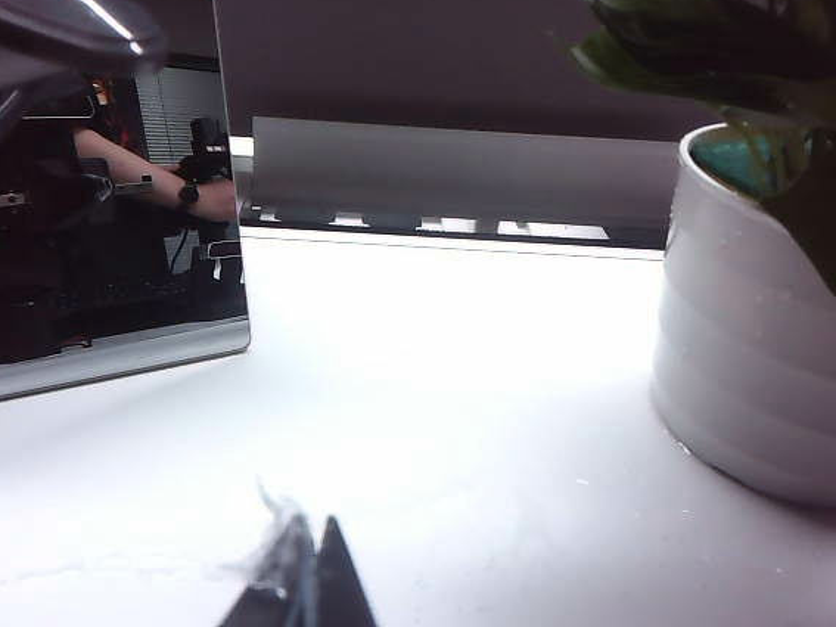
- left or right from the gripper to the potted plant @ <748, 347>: right
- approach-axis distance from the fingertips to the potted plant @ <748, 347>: 16.1 cm
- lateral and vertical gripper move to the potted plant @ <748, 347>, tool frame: right by 15.8 cm and down by 7.8 cm
